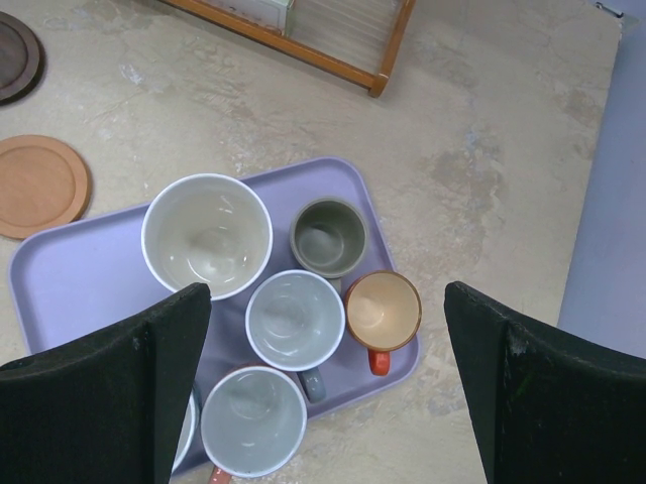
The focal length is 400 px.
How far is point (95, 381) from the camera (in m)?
0.077
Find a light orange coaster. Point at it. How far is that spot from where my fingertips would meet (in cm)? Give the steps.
Where the fingertips would meet: pixel (326, 289), depth ≈ 15.0 cm
Light orange coaster: pixel (45, 184), depth ≈ 33.0 cm
Forward = object depth - fingertip depth = 33.0 - 15.0 = 18.0 cm
Right of the fingertips ≈ -23.8 cm
Down from the fingertips ≈ -6.9 cm
Straight-line distance = √(forward² + right² + down²) = √(18.0² + (-23.8)² + (-6.9)²) = 30.6 cm
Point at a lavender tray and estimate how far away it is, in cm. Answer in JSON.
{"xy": [79, 276], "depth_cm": 32.7}
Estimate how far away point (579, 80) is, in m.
0.476
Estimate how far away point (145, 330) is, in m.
0.098
